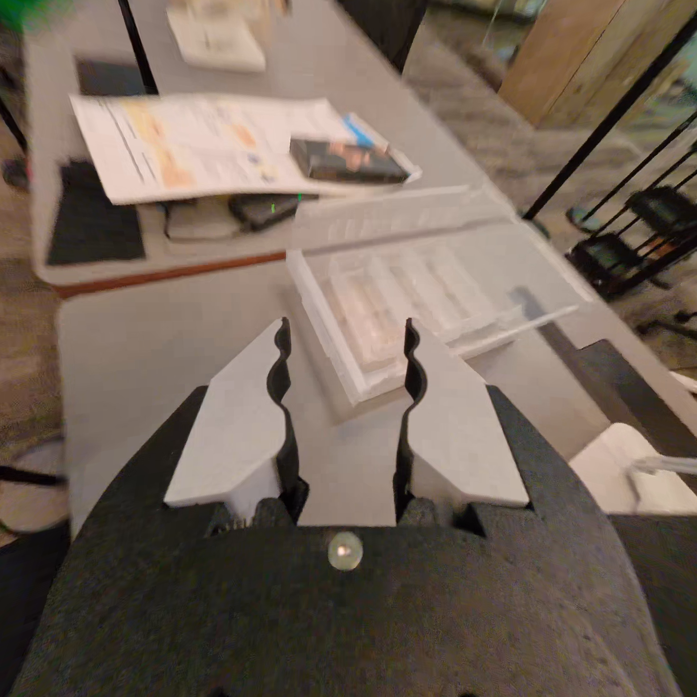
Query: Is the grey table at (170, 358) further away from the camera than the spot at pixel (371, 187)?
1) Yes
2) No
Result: 2) No
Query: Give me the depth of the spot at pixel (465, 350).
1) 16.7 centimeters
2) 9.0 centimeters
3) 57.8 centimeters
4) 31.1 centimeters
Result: 4) 31.1 centimeters
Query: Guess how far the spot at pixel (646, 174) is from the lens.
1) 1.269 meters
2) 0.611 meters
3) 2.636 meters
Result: 3) 2.636 meters
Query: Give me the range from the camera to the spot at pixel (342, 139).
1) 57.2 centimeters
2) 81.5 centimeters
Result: 1) 57.2 centimeters
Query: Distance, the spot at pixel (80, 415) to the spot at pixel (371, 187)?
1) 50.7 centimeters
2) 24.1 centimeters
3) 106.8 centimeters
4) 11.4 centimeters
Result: 1) 50.7 centimeters
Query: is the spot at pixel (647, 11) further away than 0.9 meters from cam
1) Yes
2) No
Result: 1) Yes
